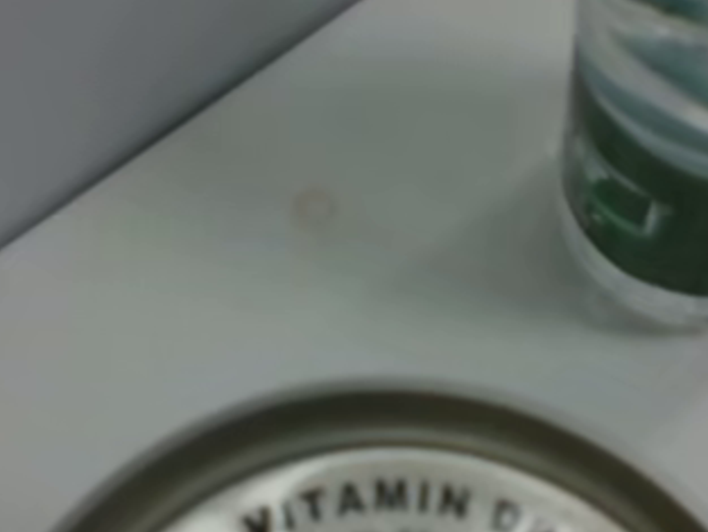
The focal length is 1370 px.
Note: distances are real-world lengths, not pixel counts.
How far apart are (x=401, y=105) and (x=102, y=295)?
8.0 centimetres

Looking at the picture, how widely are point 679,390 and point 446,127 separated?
0.08m

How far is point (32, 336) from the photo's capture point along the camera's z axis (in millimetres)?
288

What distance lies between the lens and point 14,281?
296mm

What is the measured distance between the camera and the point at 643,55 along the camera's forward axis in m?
0.21

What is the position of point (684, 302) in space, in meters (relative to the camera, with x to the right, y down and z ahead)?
(0.067, 0.007, 0.278)

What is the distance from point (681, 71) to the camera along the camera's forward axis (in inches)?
8.19

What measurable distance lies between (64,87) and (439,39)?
8.6 centimetres

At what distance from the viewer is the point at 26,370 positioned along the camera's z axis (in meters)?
0.28

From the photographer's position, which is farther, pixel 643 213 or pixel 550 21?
pixel 550 21

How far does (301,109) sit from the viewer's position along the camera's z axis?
31.5 cm

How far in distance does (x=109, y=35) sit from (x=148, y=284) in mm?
54

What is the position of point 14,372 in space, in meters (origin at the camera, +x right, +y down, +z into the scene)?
(-0.070, 0.022, 0.284)

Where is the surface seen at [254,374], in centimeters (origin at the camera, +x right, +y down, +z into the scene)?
(-2.1, 2.3, 28.7)

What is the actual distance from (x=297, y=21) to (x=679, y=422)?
0.431ft

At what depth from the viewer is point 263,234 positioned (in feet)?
0.99

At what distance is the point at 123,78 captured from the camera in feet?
1.01

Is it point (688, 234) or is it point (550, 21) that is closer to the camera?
point (688, 234)

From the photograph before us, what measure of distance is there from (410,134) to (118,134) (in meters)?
0.07

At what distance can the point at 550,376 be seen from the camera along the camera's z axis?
11.08 inches

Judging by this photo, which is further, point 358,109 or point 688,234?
point 358,109
